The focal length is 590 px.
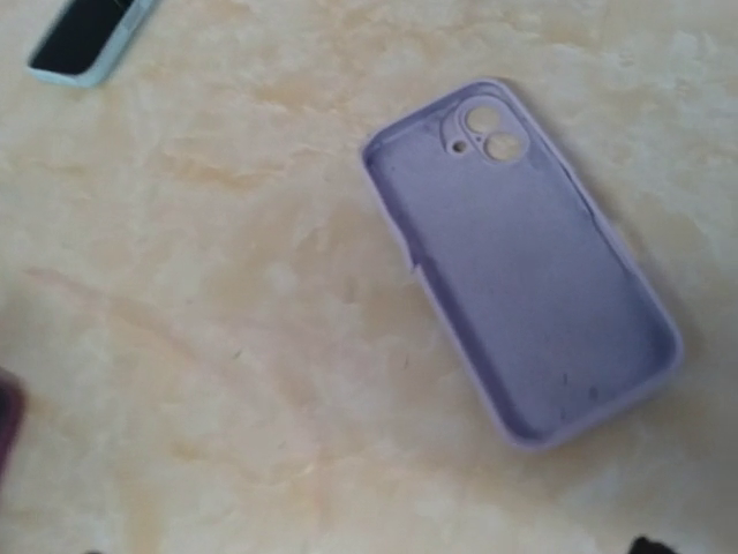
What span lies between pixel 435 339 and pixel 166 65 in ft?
0.749

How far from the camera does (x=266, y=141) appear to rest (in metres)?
0.286

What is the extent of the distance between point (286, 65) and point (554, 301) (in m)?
0.185

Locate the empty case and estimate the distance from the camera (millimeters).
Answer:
(525,271), 231 millimeters

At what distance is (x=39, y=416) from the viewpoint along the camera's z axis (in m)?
0.264

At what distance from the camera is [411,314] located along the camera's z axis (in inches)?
9.34

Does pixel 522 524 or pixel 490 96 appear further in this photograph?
pixel 490 96

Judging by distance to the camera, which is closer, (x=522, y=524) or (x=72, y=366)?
(x=522, y=524)

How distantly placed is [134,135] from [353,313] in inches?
6.69

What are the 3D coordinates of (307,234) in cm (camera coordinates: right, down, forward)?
(-2.5, -1.9, 26.2)

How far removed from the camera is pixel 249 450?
0.766 feet

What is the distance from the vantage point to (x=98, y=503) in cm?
24.1

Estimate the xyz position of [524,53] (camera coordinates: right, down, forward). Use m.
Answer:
(0.077, -0.108, 0.267)

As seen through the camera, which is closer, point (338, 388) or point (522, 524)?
point (522, 524)

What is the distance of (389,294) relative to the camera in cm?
24.2

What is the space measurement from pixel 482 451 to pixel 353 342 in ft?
0.222

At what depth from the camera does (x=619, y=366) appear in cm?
20.9

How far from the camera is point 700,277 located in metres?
0.213
